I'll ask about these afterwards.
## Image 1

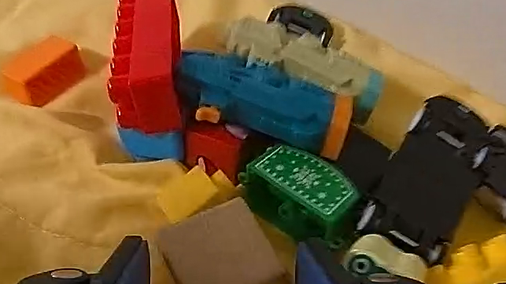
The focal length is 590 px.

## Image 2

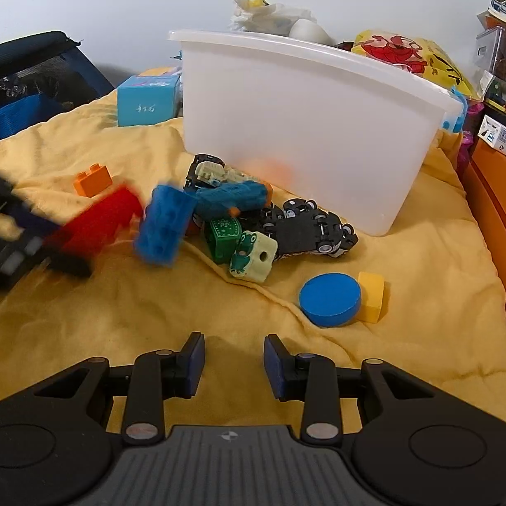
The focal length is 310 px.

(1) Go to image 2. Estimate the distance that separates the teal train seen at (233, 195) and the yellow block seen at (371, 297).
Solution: about 10.9cm
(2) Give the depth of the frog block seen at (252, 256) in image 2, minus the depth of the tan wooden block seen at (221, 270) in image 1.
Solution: 2.6cm
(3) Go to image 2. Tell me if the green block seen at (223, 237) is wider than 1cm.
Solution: yes
